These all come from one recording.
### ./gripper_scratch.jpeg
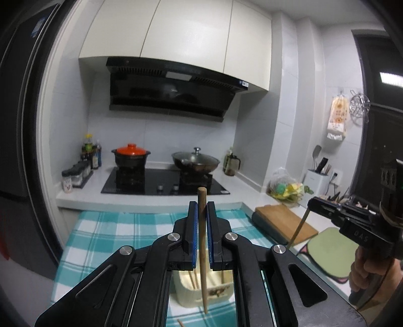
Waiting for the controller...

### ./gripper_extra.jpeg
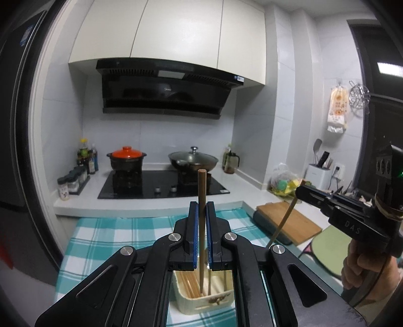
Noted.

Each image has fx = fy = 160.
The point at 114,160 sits thirty-one inches from the camera.
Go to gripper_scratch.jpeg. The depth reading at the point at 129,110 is forty inches.
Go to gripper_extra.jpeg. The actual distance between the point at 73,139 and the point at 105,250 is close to thirty inches.
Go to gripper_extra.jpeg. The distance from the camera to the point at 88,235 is eighteen inches.
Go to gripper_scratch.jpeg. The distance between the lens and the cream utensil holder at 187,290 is ten inches.
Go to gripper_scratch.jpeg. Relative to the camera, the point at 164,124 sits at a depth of forty-five inches.
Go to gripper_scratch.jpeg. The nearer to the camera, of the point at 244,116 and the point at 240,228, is the point at 240,228.
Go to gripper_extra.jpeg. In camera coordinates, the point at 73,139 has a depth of thirty inches.
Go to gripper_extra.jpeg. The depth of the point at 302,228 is twenty-one inches.
